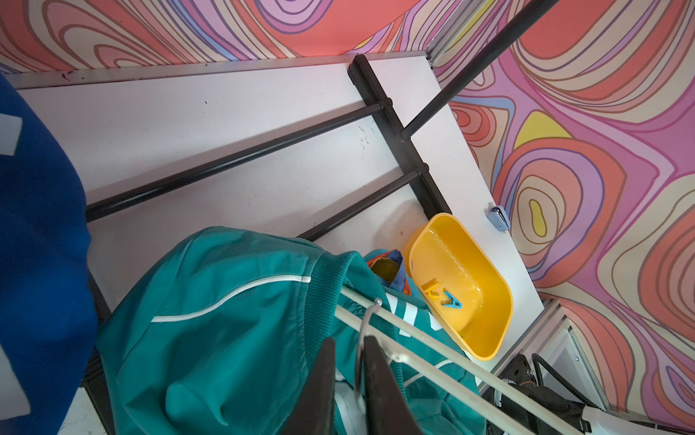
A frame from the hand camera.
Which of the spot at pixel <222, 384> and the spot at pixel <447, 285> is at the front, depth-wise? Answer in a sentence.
Out of the spot at pixel <222, 384> and the spot at pixel <447, 285>, closest to the camera is the spot at pixel <222, 384>.
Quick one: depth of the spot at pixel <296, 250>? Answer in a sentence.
The z-distance from the camera to the spot at pixel <296, 250> is 0.196 metres.
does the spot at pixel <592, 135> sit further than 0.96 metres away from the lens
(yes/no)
no
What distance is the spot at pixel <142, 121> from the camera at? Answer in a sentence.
The distance from the camera to the spot at pixel <142, 121> is 0.368 metres.
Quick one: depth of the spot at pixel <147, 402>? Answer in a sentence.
Measured from the camera, the spot at pixel <147, 402> is 0.171 metres away.
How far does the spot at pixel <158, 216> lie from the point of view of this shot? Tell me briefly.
The spot at pixel <158, 216> sits 0.344 metres from the camera.
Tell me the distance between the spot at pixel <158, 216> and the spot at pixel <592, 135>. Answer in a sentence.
The estimated distance from the spot at pixel <592, 135> to the spot at pixel <158, 216> is 0.796 metres.
